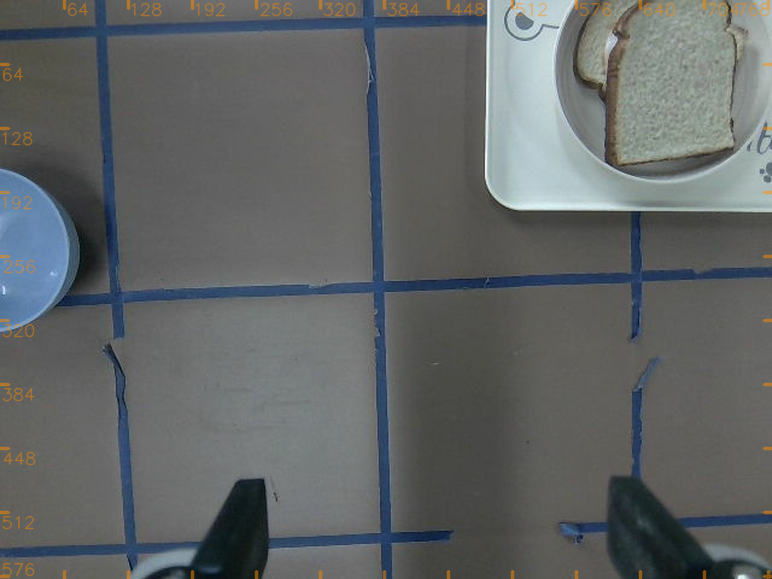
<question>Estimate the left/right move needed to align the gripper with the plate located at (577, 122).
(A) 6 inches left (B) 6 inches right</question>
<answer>(B) 6 inches right</answer>
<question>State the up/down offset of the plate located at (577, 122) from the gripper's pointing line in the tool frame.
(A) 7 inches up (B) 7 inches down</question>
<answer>(A) 7 inches up</answer>
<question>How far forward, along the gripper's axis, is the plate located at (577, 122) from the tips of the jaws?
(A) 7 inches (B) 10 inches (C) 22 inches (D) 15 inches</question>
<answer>(D) 15 inches</answer>
